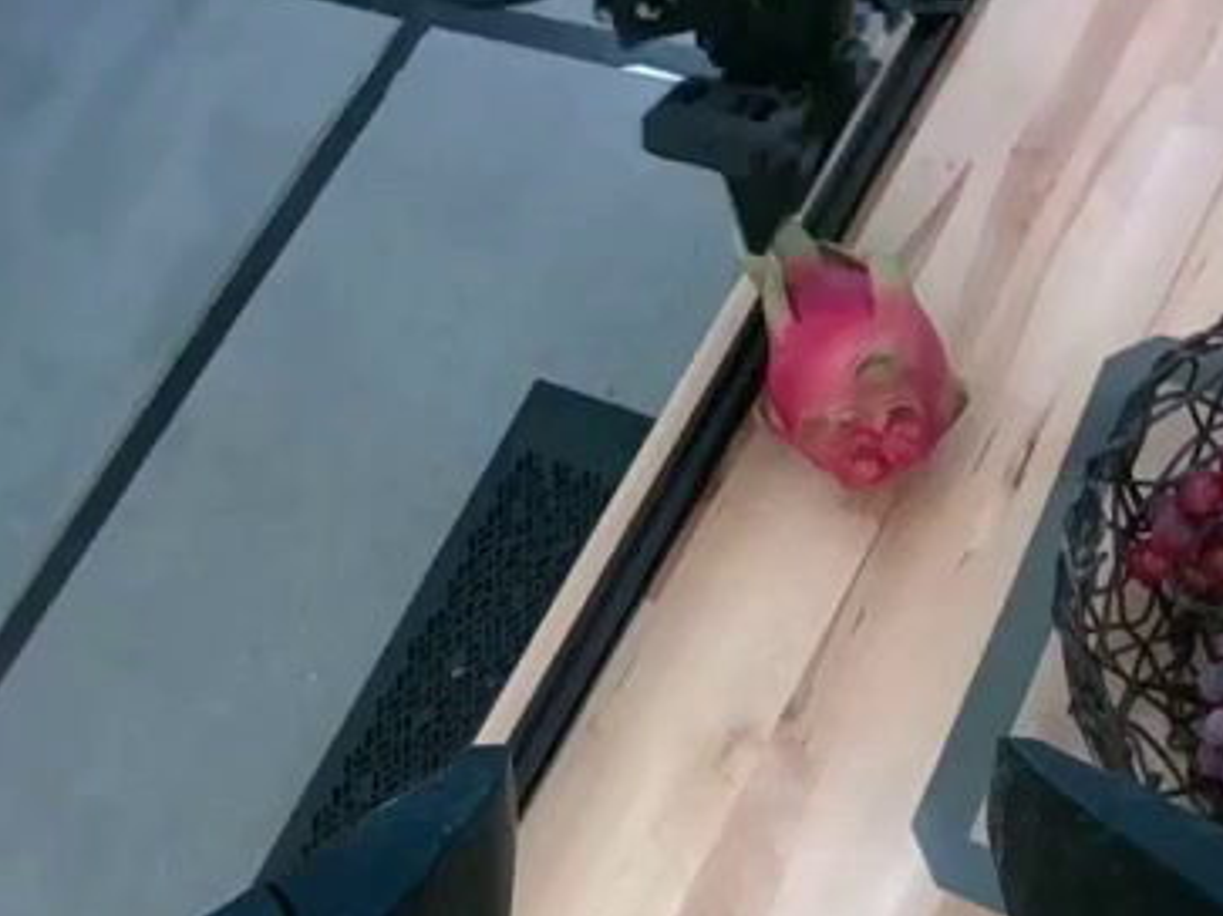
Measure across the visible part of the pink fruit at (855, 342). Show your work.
True span: about 8.0 cm
Endpoints: (767, 387), (921, 310)
Span in pixels = sqrt((921 - 767)^2 + (387 - 310)^2) = 172 px
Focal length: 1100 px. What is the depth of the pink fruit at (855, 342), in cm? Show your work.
Distance = focal length * true span / span in pixels = 1100 * 8.0 / 172 = 51.2 cm
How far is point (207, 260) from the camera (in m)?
2.100
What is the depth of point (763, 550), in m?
0.577
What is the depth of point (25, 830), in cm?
173.5
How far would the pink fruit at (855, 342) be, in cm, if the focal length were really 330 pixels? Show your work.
Distance = focal length * true span / span in pixels = 330 * 8.0 / 172 = 15.3 cm
